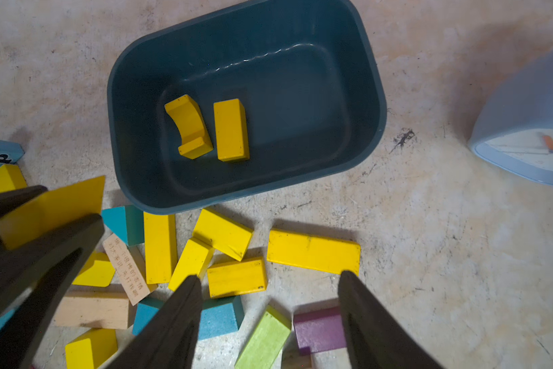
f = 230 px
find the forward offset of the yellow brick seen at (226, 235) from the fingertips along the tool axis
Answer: 12.0cm
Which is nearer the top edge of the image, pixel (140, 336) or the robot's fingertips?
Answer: the robot's fingertips
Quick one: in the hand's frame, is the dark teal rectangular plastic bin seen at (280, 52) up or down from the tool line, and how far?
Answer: up 7.8cm
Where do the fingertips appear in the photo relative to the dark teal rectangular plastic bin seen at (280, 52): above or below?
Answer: below
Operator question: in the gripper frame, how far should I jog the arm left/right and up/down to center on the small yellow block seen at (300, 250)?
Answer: right 3.2cm / down 8.6cm
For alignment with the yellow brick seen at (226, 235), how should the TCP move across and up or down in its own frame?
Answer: left 4.5cm / down 8.2cm
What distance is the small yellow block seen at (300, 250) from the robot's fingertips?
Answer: 14.0cm
